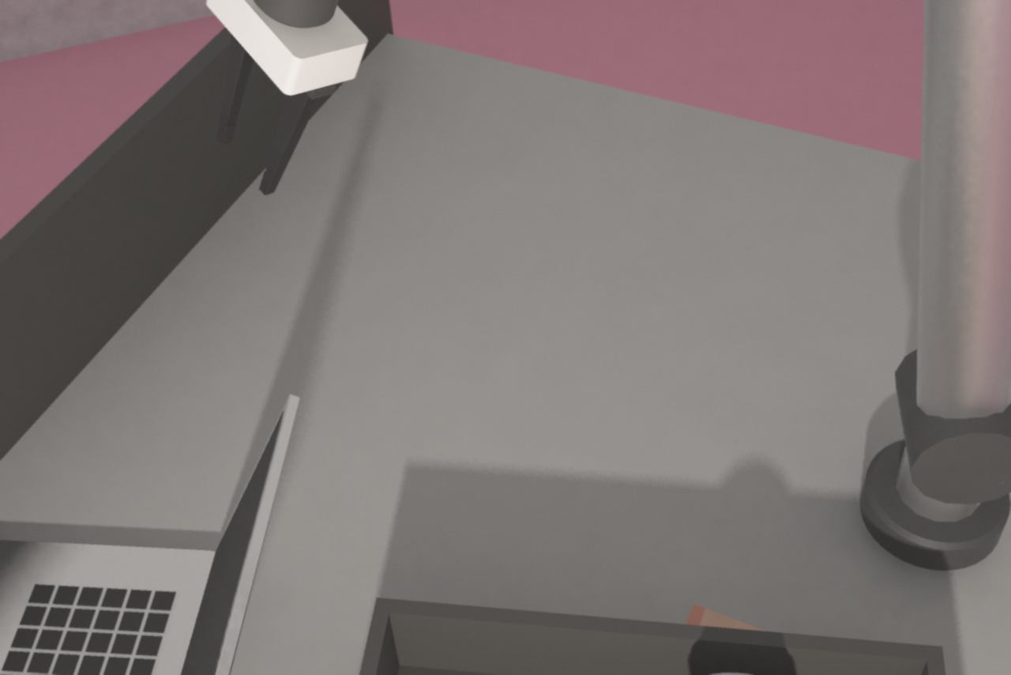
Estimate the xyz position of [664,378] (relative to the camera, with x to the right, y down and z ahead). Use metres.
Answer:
(0.138, 0.035, 1.122)

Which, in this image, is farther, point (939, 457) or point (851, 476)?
point (851, 476)

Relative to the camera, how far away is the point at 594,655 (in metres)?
0.891

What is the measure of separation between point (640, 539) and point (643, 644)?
14.5 centimetres

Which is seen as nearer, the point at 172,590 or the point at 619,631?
the point at 619,631

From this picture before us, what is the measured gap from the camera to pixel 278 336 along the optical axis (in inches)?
46.27

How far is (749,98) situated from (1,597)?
2.293 meters

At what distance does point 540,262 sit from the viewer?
4.031 ft

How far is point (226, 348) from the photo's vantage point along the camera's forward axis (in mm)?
1168

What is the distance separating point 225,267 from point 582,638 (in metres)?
0.557

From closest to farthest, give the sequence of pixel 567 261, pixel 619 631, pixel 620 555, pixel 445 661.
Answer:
1. pixel 619 631
2. pixel 445 661
3. pixel 620 555
4. pixel 567 261

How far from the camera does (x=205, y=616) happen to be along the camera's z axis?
887 millimetres

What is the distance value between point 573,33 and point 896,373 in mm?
2321

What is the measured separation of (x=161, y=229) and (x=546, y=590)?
0.510 m

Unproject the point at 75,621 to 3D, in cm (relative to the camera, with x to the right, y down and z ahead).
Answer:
(-32.1, 21.2, 96.3)

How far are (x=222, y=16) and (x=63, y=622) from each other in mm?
492

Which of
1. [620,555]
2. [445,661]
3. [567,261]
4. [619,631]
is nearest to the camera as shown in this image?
[619,631]

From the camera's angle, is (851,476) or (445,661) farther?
(851,476)

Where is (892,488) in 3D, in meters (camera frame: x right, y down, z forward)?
(0.297, 0.115, 0.989)

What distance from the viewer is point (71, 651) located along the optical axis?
94.7cm

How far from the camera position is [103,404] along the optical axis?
44.39 inches

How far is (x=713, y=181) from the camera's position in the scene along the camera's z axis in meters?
1.299

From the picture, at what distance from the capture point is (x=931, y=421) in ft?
2.934
